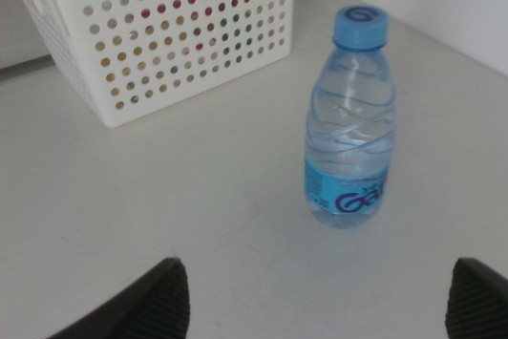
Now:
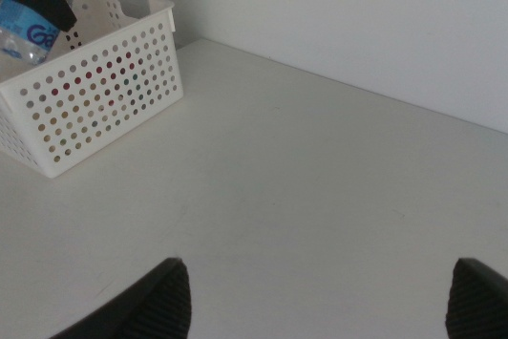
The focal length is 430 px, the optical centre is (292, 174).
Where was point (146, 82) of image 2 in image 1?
[248, 28]
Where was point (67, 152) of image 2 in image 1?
[133, 99]
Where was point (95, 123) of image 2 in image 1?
[174, 69]
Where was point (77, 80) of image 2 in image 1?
[161, 8]
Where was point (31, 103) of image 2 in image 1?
[95, 28]
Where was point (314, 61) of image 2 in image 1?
[471, 39]
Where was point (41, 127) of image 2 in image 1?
[105, 62]
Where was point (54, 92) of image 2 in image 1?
[129, 18]
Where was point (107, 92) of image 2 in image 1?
[197, 31]
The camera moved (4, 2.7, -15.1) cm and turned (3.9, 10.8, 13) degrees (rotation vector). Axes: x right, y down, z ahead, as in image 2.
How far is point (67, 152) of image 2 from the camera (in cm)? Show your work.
Same point in image 1: (133, 99)
Lens distortion: small
With the camera's turn undone = (133, 99) rotated by (-3.9, -10.8, -13) degrees = (24, 174)
Disparity in x = 24 - 67 = -43 px
Pixels from centre = 24 - 292 = -268 px
Depth = (focal length × move right - pixels from centre × move ahead) / disparity = (430 × 4 - (-268) × (-15.1)) / (-43) = (1720 - 4046.8) / (-43) = -2326.8 / (-43) = 54.1 cm
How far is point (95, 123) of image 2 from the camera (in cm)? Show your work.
Same point in image 1: (174, 69)
Lens distortion: small
With the camera's turn undone = (174, 69) rotated by (-3.9, -10.8, -13) degrees = (64, 133)
Disparity in x = 64 - 95 = -31 px
Pixels from centre = 64 - 292 = -228 px
Depth = (focal length × move right - pixels from centre × move ahead) / disparity = (430 × 4 - (-228) × (-15.1)) / (-31) = (1720 - 3442.8) / (-31) = -1722.8 / (-31) = 55.6 cm
